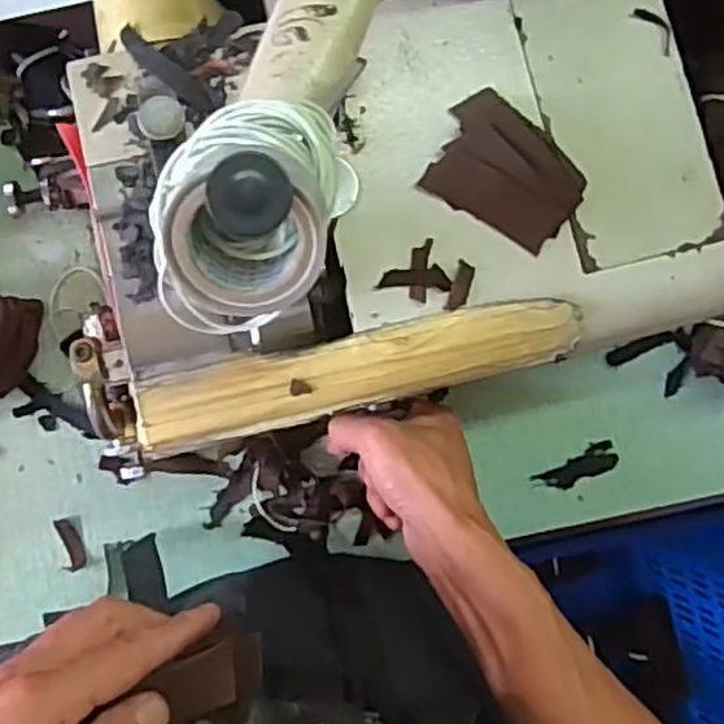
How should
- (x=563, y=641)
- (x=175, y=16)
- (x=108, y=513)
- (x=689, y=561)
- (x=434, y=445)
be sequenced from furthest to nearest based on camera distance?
(x=689, y=561) → (x=108, y=513) → (x=434, y=445) → (x=563, y=641) → (x=175, y=16)

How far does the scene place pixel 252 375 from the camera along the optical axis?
1.392ft

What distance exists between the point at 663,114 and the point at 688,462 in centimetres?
27.5

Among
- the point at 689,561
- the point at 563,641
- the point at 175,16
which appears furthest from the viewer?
the point at 689,561

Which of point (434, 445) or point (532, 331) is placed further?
point (434, 445)

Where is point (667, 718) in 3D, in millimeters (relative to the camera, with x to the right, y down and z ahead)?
(473, 539, 1450)

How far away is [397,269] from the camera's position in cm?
43.0

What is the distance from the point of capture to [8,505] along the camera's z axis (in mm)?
542

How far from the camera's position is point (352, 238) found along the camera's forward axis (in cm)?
42.4

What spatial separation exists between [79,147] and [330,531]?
1.038ft

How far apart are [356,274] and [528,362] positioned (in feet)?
0.369

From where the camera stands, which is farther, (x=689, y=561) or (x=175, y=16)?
(x=689, y=561)

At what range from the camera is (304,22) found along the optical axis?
0.298 meters

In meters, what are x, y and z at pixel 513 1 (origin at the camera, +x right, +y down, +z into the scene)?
(0.086, -0.207, 0.434)

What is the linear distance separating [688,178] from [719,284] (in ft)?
0.204

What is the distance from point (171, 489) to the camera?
1.844 feet

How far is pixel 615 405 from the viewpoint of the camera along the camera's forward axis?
2.012ft

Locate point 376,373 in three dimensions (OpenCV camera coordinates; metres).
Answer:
(0.006, 0.002, 0.437)

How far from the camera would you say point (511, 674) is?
0.447 meters

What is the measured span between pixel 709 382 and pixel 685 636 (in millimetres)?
915

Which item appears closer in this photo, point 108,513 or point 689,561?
point 108,513

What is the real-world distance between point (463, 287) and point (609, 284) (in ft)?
0.270

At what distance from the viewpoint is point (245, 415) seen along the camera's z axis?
0.431 metres
